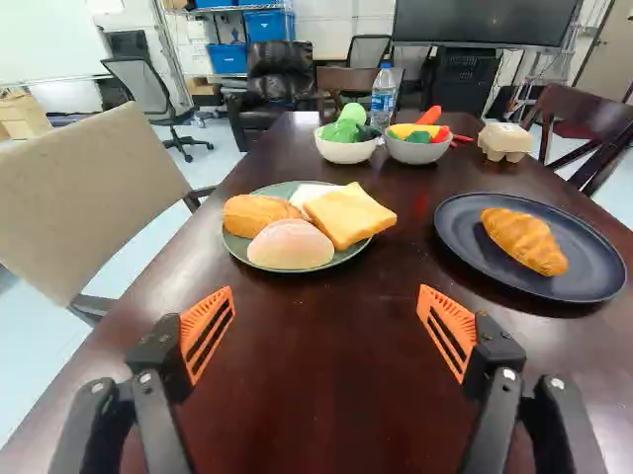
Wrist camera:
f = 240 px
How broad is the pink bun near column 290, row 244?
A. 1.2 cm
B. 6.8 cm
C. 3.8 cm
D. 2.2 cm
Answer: B. 6.8 cm
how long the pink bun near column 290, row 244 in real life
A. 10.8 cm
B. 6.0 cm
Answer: A. 10.8 cm
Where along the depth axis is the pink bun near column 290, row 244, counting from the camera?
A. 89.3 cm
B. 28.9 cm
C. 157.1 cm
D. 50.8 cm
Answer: B. 28.9 cm
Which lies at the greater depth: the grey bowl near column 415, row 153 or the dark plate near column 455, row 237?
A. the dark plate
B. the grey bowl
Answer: B. the grey bowl
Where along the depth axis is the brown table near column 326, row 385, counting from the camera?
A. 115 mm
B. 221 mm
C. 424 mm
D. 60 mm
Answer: B. 221 mm
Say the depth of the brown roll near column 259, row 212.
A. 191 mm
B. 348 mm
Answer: B. 348 mm
